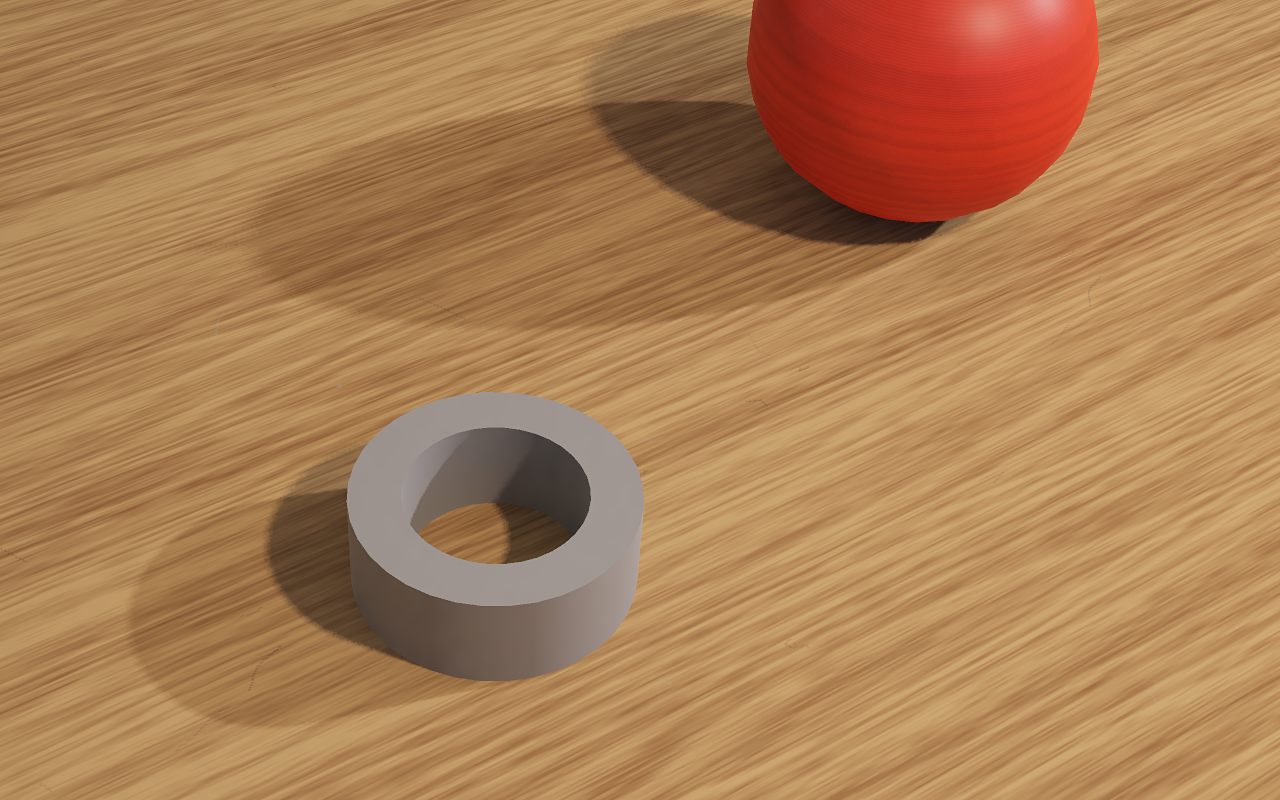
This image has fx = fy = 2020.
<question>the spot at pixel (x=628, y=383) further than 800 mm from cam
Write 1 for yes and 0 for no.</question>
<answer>0</answer>
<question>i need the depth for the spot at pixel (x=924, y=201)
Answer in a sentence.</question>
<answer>The picture puts the spot at pixel (x=924, y=201) at a depth of 407 mm.</answer>
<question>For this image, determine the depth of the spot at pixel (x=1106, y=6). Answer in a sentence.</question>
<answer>Seen from the camera, the spot at pixel (x=1106, y=6) lies at a depth of 502 mm.</answer>
